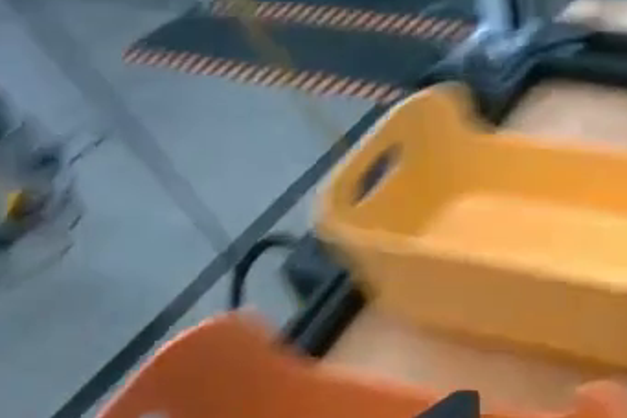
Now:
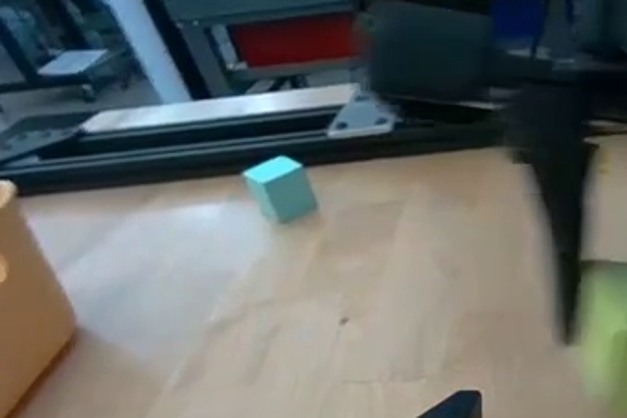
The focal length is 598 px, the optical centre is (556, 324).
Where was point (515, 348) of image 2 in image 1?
out of view
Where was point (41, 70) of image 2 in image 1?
out of view
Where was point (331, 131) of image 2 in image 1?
out of view
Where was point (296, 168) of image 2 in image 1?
out of view
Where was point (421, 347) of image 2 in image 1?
out of view
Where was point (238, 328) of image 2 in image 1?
out of view
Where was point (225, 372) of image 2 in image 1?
out of view
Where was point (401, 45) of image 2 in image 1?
moved
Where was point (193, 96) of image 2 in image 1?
out of view
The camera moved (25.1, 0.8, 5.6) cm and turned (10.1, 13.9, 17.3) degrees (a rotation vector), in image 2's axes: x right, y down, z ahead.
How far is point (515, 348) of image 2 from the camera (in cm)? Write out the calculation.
In image 1: out of view, so can't triangulate
Depth by eye ≈ 28.4 cm
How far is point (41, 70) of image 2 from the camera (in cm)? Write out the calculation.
In image 1: out of view, so can't triangulate
Depth by eye ≈ 351.7 cm
